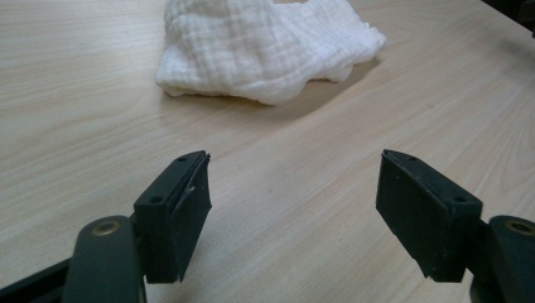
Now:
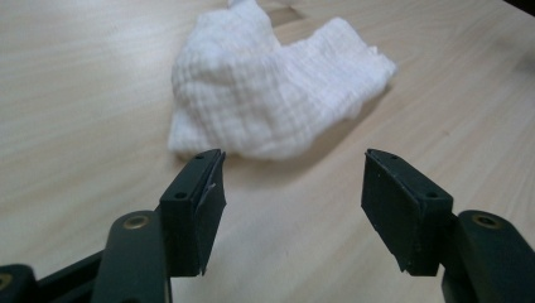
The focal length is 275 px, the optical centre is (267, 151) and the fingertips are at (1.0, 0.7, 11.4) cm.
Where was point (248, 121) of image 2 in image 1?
[239, 54]
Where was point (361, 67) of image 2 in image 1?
[353, 35]
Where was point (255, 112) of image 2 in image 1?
[247, 46]
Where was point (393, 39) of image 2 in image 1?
[384, 22]
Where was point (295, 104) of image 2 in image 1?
[287, 45]
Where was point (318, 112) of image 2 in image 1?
[309, 57]
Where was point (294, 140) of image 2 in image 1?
[284, 80]
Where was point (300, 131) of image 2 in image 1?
[291, 72]
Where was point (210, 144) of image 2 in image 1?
[199, 77]
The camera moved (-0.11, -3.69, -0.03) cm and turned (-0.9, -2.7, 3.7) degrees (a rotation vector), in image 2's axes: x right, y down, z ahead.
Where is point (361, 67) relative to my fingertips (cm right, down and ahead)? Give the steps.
In image 1: (353, 35)
Lens distortion: small
Corrected for the turn = (353, 35) rotated by (0.9, 2.7, -3.7) degrees = (360, 22)
Shift in y = 22 - 67 = -45 px
Pixels from centre = 22 - 151 = -129 px
Depth = (focal length * move down - pixels from centre * move ahead) / shift = (275 * (-3.69) - (-129) * (-0.03)) / (-45) = (-1014.75 - 3.87) / (-45) = -1018.62 / (-45) = 22.6 cm
Right of the camera = (x - centre x) * depth / focal length = (361 - 267) * 22.6 / 275 = 7.7 cm
Down from the camera = (y - centre y) * depth / focal length = (67 - 151) * 22.6 / 275 = -6.9 cm
From the fingertips = (right, down, depth) - fingertips = (7.7, -6.9, 22.6) - (1.0, 0.7, 11.4) = (6.7, -7.6, 11.2) cm
Between the fingers? no
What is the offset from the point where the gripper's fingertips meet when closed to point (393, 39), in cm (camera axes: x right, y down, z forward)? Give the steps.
In image 1: (384, 22)
Lens distortion: small
Corrected for the turn = (384, 22) rotated by (0.9, 2.7, -3.7) degrees = (392, 6)
Shift in y = 6 - 39 = -33 px
Pixels from centre = 6 - 151 = -145 px
Depth = (focal length * move down - pixels from centre * move ahead) / shift = (275 * (-3.69) - (-145) * (-0.03)) / (-33) = (-1014.75 - 4.35) / (-33) = -1019.1 / (-33) = 30.9 cm
Right of the camera: about 14.2 cm
Down from the camera: about -12.7 cm
From the fingertips = (right, down, depth) - fingertips = (14.2, -12.7, 30.9) - (1.0, 0.7, 11.4) = (13.2, -13.4, 19.5) cm
Between the fingers? no
